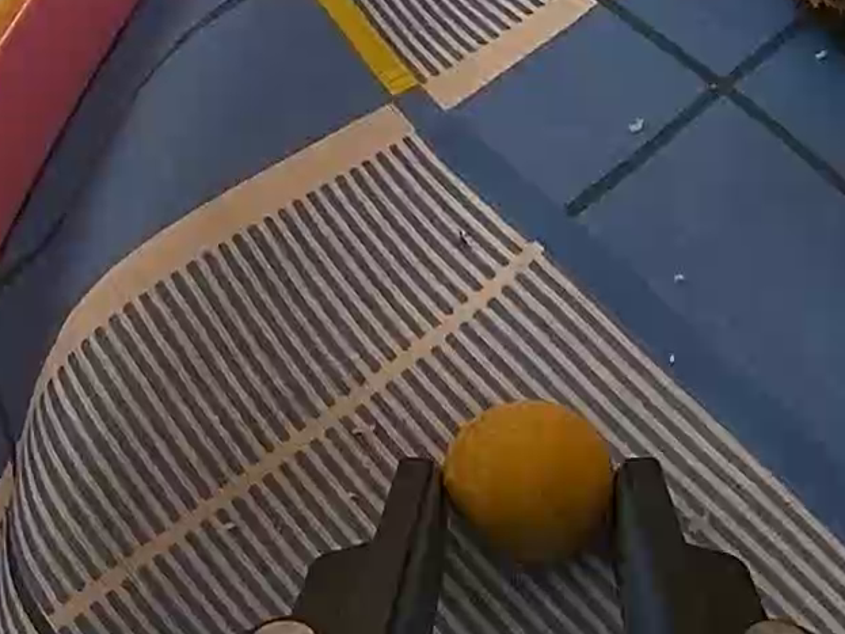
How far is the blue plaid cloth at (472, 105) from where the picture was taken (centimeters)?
16.3
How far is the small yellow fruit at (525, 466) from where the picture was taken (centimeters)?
11.2
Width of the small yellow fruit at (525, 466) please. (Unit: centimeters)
2.2
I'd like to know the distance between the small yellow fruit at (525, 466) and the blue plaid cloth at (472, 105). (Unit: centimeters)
7.8
